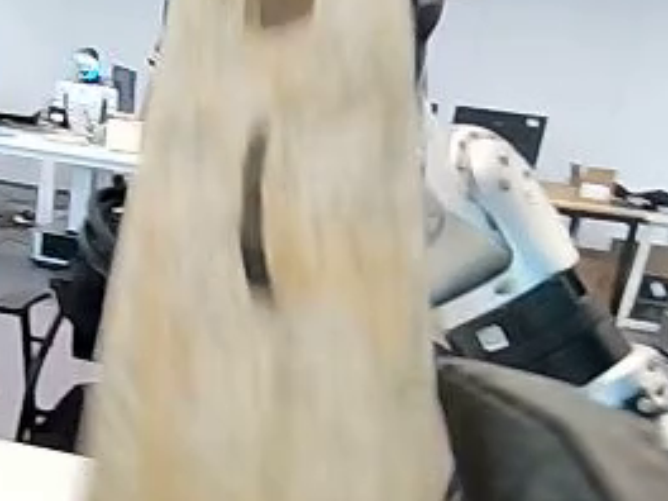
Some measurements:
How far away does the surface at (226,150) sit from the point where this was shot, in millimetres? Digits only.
102
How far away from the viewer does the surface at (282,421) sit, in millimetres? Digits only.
79
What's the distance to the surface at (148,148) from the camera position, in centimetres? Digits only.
10.4
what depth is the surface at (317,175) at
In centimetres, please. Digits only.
10.0
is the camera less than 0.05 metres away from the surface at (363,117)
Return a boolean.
false
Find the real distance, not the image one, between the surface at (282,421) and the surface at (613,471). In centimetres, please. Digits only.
3.0
